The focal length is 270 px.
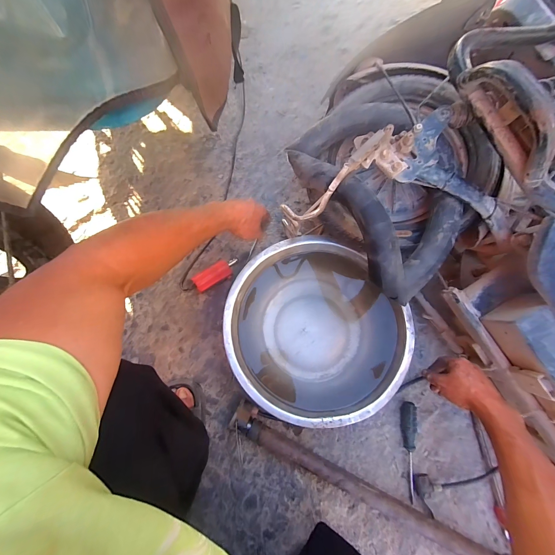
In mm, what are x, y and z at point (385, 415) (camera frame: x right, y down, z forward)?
(234, 303, 589)

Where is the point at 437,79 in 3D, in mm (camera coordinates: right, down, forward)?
(295, -364, 515)

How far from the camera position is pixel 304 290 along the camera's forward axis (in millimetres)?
625

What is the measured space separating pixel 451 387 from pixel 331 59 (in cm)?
97.5

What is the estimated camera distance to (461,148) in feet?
1.687

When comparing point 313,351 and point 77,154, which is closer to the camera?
point 313,351

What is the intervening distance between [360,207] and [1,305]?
431 mm

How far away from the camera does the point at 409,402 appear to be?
1.905 ft

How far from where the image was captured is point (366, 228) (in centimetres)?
42.4

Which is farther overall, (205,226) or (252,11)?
(252,11)

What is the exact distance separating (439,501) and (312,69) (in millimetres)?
1179

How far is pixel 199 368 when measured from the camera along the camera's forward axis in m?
0.597

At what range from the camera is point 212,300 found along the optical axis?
2.098 feet

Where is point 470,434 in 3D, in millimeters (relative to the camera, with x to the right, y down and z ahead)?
(418, 343, 589)

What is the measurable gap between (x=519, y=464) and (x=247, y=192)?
711mm

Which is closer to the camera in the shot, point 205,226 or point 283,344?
point 205,226

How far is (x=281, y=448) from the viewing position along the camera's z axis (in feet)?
1.713

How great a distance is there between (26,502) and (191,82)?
1.279 feet

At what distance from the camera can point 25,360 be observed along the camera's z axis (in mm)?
161

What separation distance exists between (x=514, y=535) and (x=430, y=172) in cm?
48.8

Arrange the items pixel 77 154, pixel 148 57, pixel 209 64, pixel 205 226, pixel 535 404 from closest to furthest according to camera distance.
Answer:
pixel 148 57
pixel 209 64
pixel 205 226
pixel 535 404
pixel 77 154

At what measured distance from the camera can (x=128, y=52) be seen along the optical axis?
0.933ft

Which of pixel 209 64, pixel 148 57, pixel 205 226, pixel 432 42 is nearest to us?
pixel 148 57
